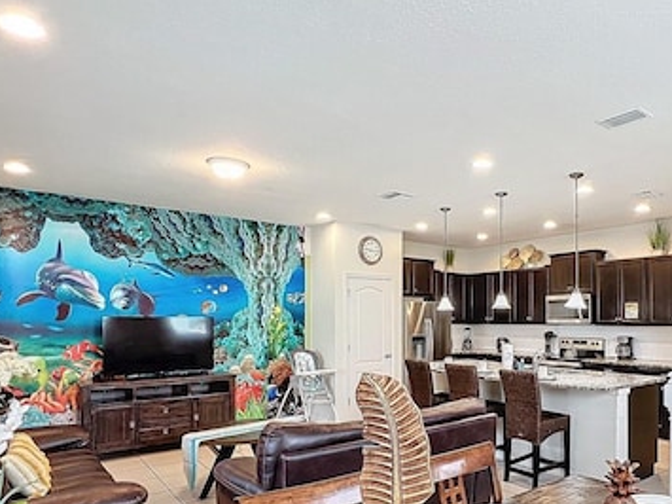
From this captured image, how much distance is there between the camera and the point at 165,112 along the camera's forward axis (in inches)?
142

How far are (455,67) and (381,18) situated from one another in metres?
0.53

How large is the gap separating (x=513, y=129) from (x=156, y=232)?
458 cm

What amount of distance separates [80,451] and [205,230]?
3297mm

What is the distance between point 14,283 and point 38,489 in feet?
13.7

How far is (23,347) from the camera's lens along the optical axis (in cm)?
594

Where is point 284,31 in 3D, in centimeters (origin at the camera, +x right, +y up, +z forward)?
(-18, 95, 253)

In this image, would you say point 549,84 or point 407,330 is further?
point 407,330

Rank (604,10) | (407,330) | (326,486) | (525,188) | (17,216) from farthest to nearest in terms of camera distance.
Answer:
(407,330)
(17,216)
(525,188)
(604,10)
(326,486)

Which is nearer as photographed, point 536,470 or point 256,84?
point 256,84

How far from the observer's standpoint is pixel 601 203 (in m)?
5.50

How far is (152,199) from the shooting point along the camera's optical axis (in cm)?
622

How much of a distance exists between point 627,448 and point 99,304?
5.57 meters

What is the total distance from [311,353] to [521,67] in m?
5.14

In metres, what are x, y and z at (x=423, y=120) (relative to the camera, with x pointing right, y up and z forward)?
(0.58, 0.82, 3.41)

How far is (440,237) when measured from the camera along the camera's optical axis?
829cm

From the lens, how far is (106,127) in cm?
397

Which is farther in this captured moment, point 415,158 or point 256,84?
point 415,158

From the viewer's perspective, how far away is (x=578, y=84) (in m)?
2.74

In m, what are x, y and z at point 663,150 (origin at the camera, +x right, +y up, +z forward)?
(2.49, 0.78, 3.69)

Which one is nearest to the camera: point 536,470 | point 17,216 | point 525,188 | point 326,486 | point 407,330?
point 326,486

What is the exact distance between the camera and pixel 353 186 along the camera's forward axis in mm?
5209

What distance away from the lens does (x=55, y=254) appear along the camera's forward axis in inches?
244
